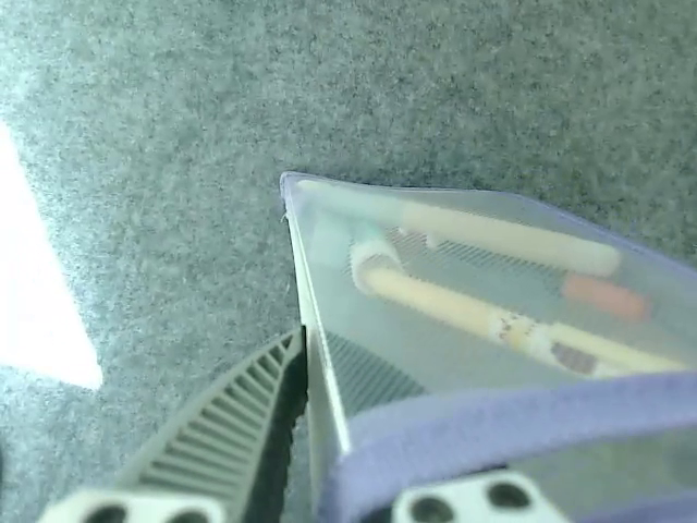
[request] Please compare the point at x=243, y=209 and the point at x=679, y=174 and say which is nearer to the camera.
[reply] the point at x=243, y=209
[request] Find the depth of the point at x=131, y=37.
[reply] 250 millimeters
[request] Is the point at x=242, y=325 less than 140 millimeters out from the lens?
[reply] no
[request] Based on this photo, what's the distance between the point at x=111, y=339 and the point at x=242, y=325?
[reply] 66 millimeters
[request] Which is farther from the spot the photo was taken from, the point at x=656, y=124 or the point at x=111, y=339?
[reply] the point at x=656, y=124
[request] How far away from the viewer does the point at x=137, y=363 sit?
[reply] 258 millimeters
[request] If I drew a straight line from the point at x=679, y=174 to the point at x=131, y=37, how long would it be?
[reply] 325 millimeters
